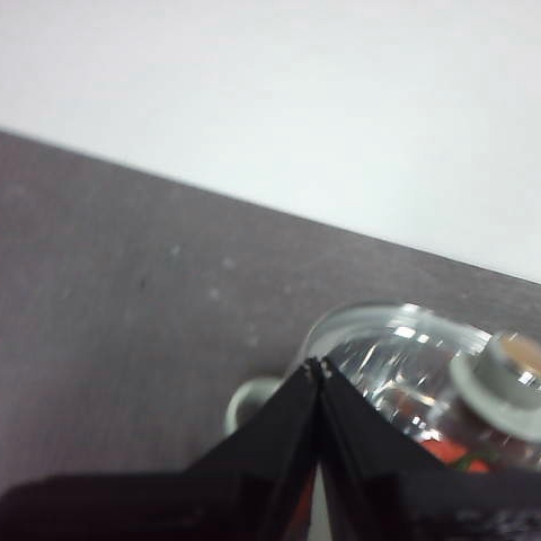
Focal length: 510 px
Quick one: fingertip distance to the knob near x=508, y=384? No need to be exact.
Around 0.19 meters, I'd say.
